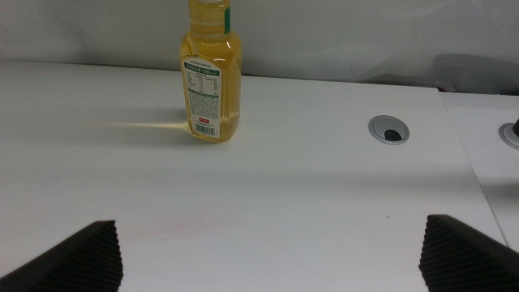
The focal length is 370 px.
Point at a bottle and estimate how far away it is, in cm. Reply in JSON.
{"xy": [212, 44], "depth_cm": 37.3}
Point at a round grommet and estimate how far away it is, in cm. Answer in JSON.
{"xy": [388, 128], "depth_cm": 51.1}
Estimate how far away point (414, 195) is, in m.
0.441
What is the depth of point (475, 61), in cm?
60.4
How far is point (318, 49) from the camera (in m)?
0.563
